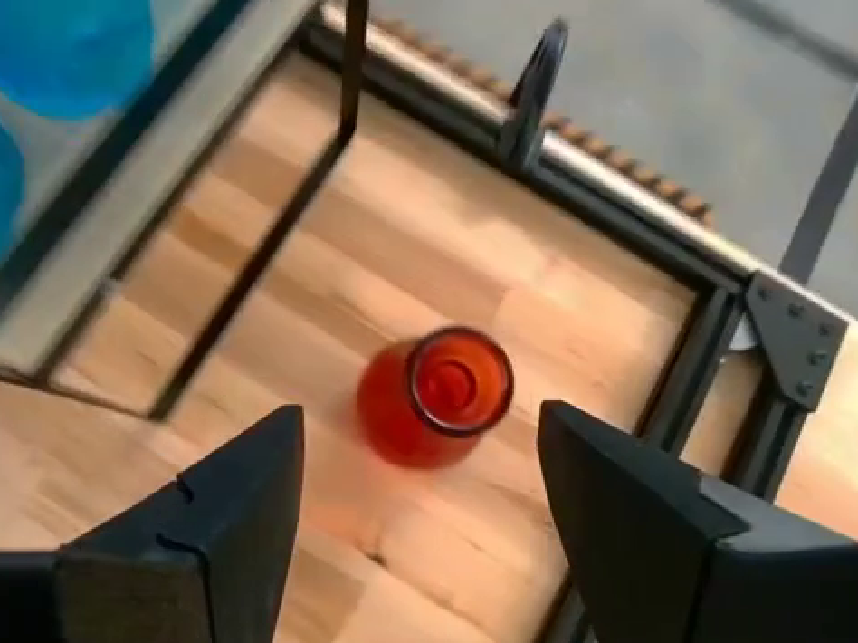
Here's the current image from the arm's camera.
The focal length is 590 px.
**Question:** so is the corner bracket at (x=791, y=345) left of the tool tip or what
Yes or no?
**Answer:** No

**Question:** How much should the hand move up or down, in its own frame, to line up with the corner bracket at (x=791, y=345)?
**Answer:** 0.070 meters down

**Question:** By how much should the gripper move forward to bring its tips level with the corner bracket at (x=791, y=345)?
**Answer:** 0.211 meters

